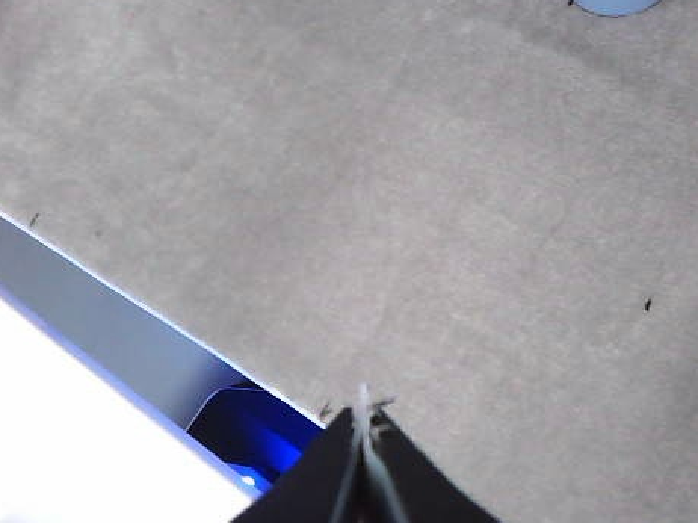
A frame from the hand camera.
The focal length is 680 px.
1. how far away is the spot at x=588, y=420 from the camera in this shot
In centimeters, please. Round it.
31 centimeters
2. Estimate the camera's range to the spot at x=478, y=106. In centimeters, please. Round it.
36 centimeters
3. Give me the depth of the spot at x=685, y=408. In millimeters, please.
297 millimeters
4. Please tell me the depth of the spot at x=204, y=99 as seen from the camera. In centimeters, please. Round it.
41 centimeters
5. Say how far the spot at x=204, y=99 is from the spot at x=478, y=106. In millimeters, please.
161 millimeters
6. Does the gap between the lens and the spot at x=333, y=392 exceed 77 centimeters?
no
